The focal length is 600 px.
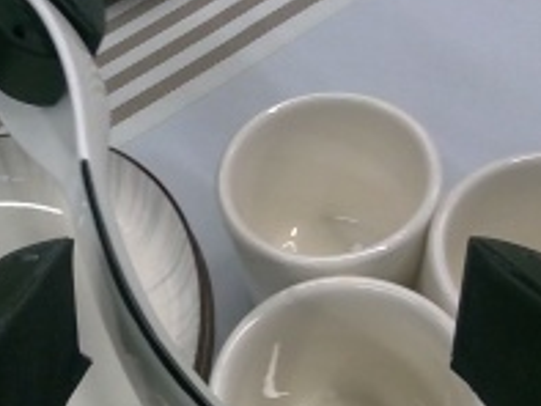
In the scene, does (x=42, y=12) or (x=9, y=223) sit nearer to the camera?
(x=42, y=12)

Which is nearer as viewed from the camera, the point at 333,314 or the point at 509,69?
the point at 333,314

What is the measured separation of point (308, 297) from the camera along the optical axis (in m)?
0.151

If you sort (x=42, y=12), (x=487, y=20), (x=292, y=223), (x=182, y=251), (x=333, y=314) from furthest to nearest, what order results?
(x=487, y=20) → (x=292, y=223) → (x=182, y=251) → (x=333, y=314) → (x=42, y=12)

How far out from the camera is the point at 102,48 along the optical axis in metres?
0.331

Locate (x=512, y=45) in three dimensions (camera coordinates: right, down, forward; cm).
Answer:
(11.0, -7.2, 28.9)

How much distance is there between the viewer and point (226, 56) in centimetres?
31.2

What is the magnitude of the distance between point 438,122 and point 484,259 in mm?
188

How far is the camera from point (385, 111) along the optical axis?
0.183 meters

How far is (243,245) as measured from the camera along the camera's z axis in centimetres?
16.5

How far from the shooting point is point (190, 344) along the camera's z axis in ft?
0.587

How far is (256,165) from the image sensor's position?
19.2cm

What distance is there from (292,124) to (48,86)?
82 mm

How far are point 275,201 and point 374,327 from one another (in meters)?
0.069

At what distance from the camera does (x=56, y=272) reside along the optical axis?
8.1 cm

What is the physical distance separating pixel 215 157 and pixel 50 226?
79mm

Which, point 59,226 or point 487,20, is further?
point 487,20

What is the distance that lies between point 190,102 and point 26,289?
0.232m

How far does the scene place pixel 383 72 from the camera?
0.290m

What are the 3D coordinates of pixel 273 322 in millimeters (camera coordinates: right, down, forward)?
(0, 30, 151)

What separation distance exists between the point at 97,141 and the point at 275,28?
0.726ft

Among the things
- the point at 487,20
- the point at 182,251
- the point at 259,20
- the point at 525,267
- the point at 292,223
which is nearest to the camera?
the point at 525,267

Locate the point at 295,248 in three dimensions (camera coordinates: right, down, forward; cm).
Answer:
(0.9, 1.7, 22.8)
